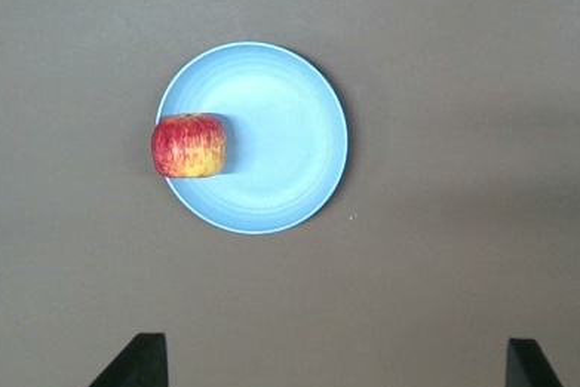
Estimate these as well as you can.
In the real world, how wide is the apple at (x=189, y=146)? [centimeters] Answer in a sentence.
The width of the apple at (x=189, y=146) is 7.0 cm.
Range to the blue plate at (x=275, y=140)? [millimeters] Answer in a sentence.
The blue plate at (x=275, y=140) lies at roughly 611 mm from the camera.
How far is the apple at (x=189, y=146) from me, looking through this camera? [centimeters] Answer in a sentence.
The apple at (x=189, y=146) appears at a camera distance of 54.8 cm.
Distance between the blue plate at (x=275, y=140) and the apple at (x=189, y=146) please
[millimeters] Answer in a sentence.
The apple at (x=189, y=146) lies at a distance from the blue plate at (x=275, y=140) of about 96 mm.
